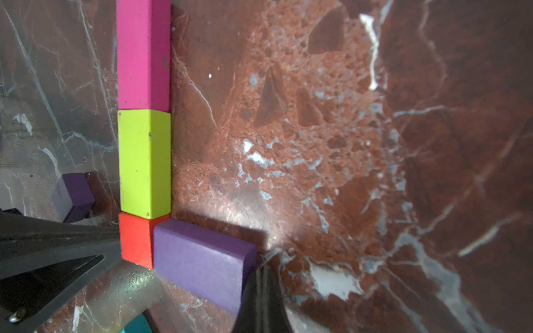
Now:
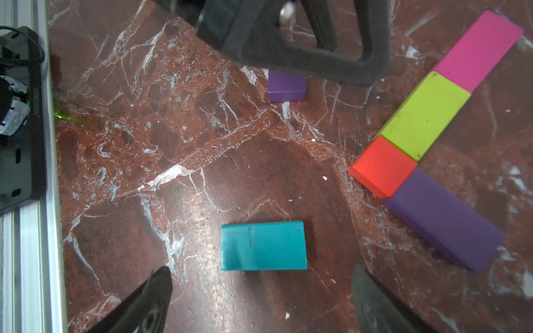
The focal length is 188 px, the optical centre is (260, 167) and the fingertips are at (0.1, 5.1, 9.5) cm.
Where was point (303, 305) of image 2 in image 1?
out of view
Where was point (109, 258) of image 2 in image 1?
out of view
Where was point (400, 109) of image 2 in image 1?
[119, 173]
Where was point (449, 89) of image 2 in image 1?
[134, 120]
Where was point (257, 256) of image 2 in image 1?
out of view
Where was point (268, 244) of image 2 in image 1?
out of view
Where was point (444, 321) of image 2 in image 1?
out of view
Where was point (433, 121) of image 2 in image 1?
[140, 168]
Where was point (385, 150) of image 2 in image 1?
[129, 225]
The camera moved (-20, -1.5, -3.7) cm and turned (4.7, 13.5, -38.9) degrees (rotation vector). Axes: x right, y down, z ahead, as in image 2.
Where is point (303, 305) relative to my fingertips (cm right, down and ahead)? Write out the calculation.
In image 1: out of view, so can't triangulate
Depth by eye: about 13.4 cm
Right of the camera: about 3.1 cm
Down from the camera: about 9.2 cm
From the fingertips = (right, down, depth) - fingertips = (3.1, 9.2, 13.4) - (0.1, 5.1, 9.5) = (3.0, 4.1, 3.9) cm
Between the fingers? no
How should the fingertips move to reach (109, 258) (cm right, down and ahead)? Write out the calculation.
In image 1: out of view, so can't triangulate
Depth by eye: about 16.2 cm
Right of the camera: about -13.1 cm
Down from the camera: about 7.4 cm
From the fingertips = (right, down, depth) - fingertips = (-13.1, 7.4, 16.2) - (0.1, 5.1, 9.5) = (-13.2, 2.3, 6.7) cm
Between the fingers? no
